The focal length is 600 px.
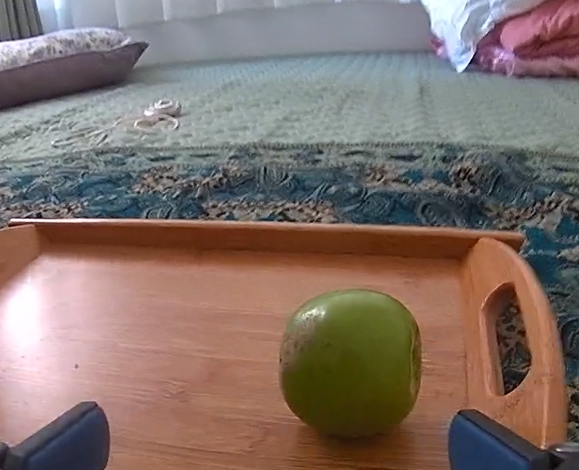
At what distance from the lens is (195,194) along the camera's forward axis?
54.4 cm

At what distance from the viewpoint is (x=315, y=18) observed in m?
1.670

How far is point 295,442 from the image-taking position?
9.16 inches

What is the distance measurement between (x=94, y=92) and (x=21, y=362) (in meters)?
1.200

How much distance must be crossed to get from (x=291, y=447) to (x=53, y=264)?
254 millimetres

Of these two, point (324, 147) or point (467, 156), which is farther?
point (324, 147)

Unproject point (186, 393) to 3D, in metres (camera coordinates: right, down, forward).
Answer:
(-0.048, 0.073, 0.266)

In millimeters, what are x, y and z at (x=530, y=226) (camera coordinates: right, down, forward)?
(186, -8, 435)

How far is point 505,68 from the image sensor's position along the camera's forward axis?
1244 millimetres

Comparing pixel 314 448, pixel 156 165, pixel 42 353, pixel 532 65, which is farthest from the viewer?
pixel 532 65

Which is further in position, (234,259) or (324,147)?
(324,147)

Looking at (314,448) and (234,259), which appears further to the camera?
(234,259)

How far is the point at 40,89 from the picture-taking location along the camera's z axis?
4.477ft

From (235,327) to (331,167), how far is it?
0.310 meters

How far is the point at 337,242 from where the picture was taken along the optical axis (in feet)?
1.282

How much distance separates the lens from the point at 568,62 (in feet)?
3.892

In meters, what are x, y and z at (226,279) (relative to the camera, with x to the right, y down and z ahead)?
(-0.039, 0.027, 0.369)

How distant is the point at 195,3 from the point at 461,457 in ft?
5.832

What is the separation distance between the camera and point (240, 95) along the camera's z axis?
1.104m

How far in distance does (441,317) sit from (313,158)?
356 millimetres

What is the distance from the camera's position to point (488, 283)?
31.1 centimetres

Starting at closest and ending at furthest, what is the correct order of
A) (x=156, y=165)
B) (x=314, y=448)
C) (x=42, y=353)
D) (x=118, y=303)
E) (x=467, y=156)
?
(x=314, y=448), (x=42, y=353), (x=118, y=303), (x=467, y=156), (x=156, y=165)

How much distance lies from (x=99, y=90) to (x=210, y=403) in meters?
1.297
